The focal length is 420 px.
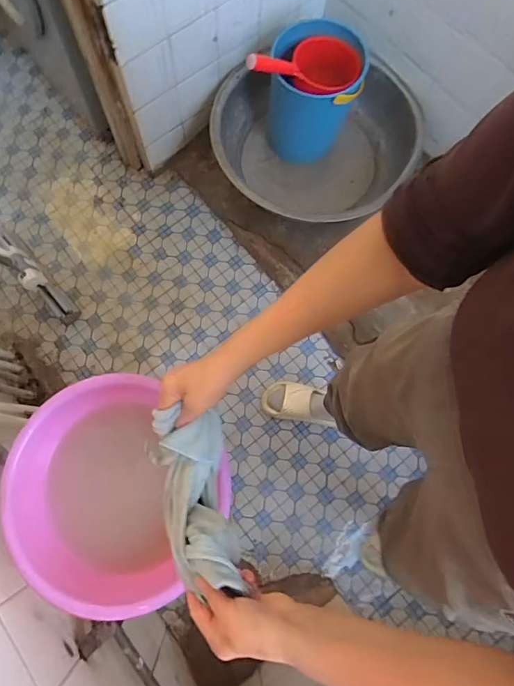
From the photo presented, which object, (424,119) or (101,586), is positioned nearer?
(101,586)

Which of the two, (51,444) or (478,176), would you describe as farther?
(51,444)

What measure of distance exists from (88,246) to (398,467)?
122.9cm

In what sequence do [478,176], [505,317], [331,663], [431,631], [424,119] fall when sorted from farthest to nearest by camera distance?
[424,119], [431,631], [331,663], [478,176], [505,317]

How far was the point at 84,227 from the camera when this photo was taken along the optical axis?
1.421 m

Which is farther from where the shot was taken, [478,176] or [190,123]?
[190,123]

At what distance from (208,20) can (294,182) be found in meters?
0.522

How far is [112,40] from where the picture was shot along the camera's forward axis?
982 millimetres

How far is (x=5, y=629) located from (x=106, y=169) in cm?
139.0

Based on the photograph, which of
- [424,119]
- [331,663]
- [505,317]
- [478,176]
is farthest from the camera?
[424,119]

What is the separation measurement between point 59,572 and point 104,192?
1.249m

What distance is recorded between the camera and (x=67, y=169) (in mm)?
1466

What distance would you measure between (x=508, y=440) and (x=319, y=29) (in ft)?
4.339

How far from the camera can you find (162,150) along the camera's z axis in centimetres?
140.7

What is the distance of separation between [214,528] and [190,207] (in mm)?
1225

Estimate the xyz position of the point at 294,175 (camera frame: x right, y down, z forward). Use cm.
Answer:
(11.3, -57.3, 144.8)

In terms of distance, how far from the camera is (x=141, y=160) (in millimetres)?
1451

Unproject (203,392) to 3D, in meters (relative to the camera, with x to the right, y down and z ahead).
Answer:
(-0.062, 0.052, 0.447)

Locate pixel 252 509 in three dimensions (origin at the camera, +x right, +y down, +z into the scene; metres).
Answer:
(-0.025, 0.490, 1.246)

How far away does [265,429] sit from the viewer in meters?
1.295

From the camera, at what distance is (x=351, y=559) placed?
1247 millimetres

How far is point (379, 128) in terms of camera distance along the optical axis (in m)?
1.396

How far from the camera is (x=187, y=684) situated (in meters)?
1.019
